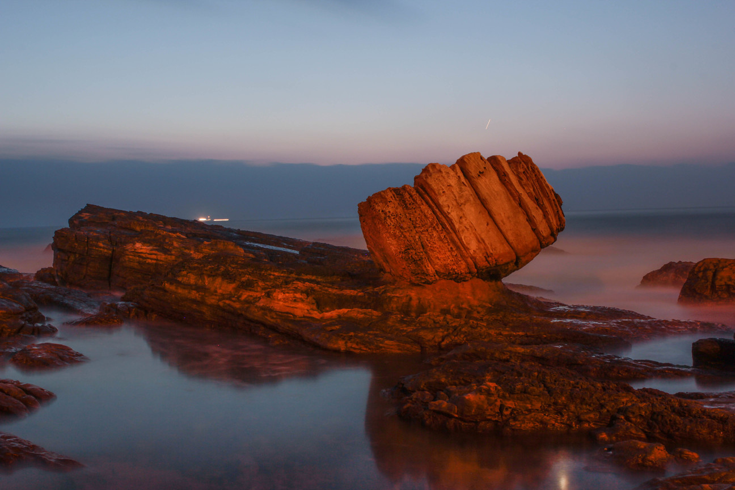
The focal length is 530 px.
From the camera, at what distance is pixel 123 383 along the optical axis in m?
8.34

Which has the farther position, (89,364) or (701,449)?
(89,364)

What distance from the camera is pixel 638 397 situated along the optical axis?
20.3 ft

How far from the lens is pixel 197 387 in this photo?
317 inches

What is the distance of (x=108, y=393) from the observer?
25.7ft

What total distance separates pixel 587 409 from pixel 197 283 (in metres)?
8.65

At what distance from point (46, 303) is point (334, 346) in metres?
9.24

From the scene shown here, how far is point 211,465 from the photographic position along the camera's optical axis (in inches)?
217

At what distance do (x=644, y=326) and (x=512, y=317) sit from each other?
2566 millimetres

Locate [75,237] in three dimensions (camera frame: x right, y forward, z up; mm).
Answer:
(-9485, 17234, 249)

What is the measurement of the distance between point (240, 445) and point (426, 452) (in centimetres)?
211

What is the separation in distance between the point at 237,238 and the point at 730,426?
1440 cm

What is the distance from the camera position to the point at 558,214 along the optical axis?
10492mm

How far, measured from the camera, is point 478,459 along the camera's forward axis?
5445mm

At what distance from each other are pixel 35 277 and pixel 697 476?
20.1 meters

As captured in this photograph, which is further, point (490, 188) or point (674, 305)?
point (674, 305)

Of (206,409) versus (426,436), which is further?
(206,409)

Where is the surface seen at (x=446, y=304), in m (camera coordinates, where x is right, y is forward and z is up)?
(1.53, 10.26, -1.15)

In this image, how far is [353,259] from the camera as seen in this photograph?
44.4 ft

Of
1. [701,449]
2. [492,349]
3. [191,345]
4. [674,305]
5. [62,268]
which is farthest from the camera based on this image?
[62,268]

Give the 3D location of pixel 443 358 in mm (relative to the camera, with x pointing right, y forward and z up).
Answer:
(1215, 8445, -1811)

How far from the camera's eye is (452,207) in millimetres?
9578

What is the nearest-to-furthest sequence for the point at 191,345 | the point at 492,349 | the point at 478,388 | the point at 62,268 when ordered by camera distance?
the point at 478,388, the point at 492,349, the point at 191,345, the point at 62,268
